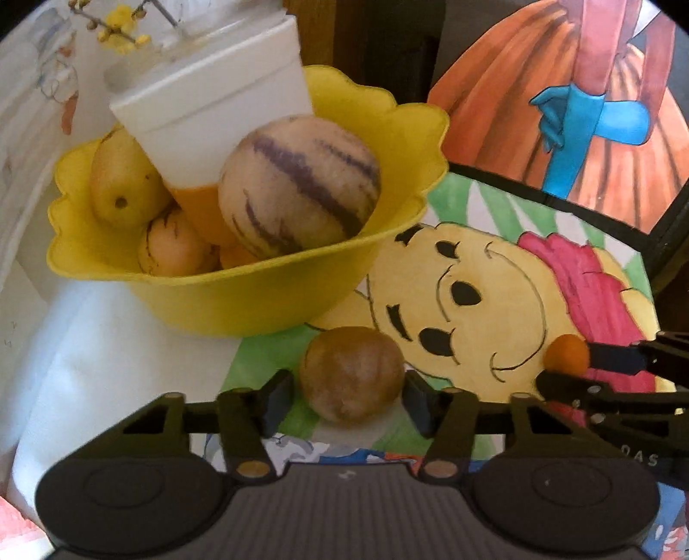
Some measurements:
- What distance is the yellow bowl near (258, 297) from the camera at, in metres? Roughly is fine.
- roughly 0.11 metres
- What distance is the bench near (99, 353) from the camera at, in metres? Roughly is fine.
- roughly 0.16 metres
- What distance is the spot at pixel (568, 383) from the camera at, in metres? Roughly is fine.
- roughly 0.14 metres
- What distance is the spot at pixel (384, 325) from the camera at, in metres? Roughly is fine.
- roughly 0.19 metres
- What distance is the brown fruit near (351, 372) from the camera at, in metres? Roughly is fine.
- roughly 0.13 metres
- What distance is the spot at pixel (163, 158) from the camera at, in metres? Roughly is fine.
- roughly 0.10 metres
